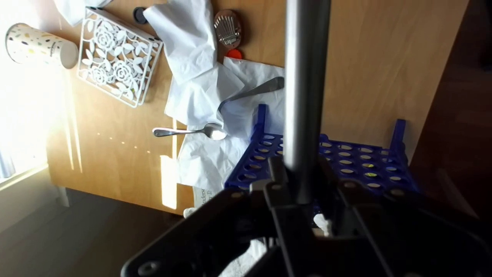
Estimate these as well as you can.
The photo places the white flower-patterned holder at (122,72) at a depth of 597 mm.
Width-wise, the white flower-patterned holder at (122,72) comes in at 160 mm.
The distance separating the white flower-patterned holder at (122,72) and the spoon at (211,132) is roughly 227 mm.
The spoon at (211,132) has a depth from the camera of 620 mm.
